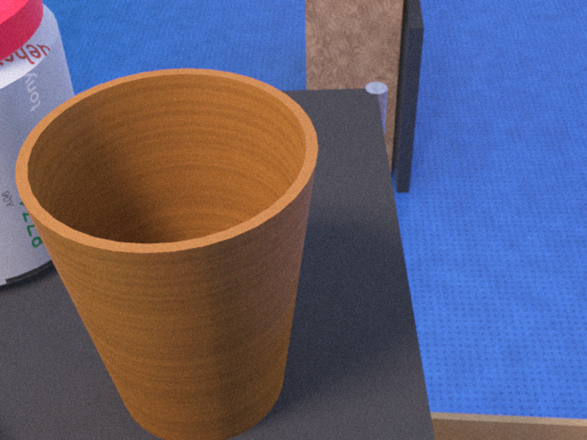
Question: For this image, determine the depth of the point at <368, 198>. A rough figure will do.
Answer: 35 centimeters

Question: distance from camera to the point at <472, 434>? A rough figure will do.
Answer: 81 centimeters

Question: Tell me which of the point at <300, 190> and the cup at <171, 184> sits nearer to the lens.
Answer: the point at <300, 190>

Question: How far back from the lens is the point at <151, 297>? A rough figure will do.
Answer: 20 centimeters

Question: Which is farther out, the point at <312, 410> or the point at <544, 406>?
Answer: the point at <544, 406>

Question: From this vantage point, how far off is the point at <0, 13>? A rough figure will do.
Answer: 26 centimeters

